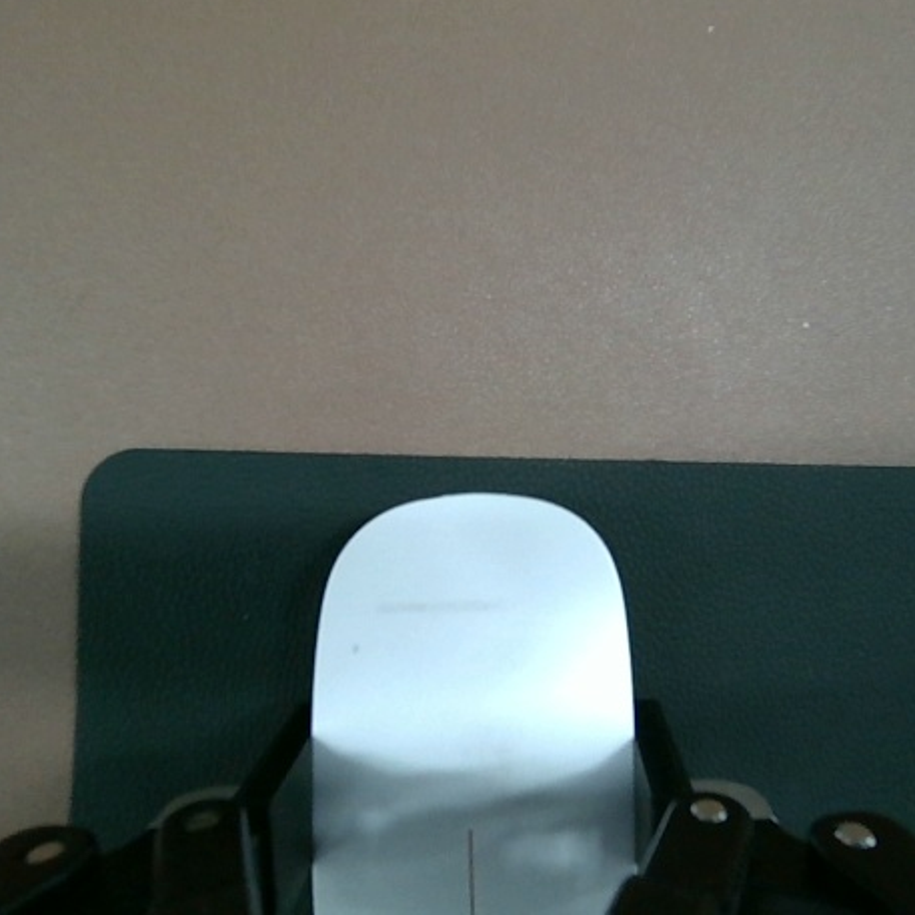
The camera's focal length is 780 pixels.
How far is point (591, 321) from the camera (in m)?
0.17
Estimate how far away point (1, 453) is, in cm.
15.4
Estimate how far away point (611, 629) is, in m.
0.15
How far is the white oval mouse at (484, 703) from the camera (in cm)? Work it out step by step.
Physical size ≈ 6.0 cm
Endpoints: (311, 703), (633, 703)
Size in the image = 633 - 311 = 322 px
Distance from the camera = focal length × physical size / size in the image = 780 × 6.0 / 322 = 14.5 cm
